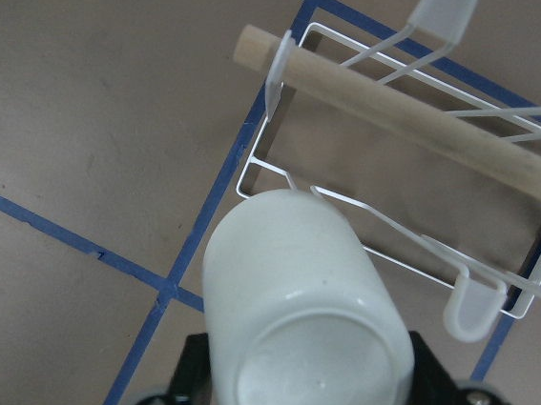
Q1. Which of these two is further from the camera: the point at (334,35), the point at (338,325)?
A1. The point at (334,35).

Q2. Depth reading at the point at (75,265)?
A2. About 33.0 cm.

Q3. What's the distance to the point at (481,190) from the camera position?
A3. About 32.4 cm.

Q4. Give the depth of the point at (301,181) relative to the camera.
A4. About 32.4 cm.

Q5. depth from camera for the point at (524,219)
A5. About 32.5 cm.

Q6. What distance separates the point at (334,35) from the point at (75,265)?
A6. About 25.3 cm.

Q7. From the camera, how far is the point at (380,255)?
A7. About 32.6 cm.

